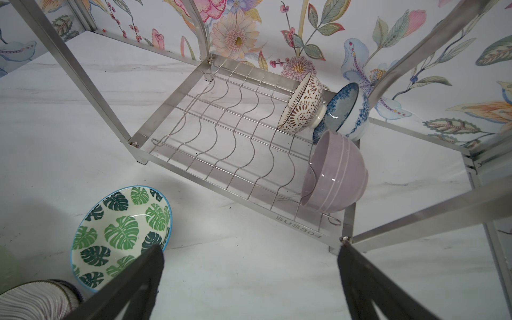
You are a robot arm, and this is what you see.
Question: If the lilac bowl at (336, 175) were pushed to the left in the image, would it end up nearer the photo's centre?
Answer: yes

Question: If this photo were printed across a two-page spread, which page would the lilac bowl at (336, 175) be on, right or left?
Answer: right

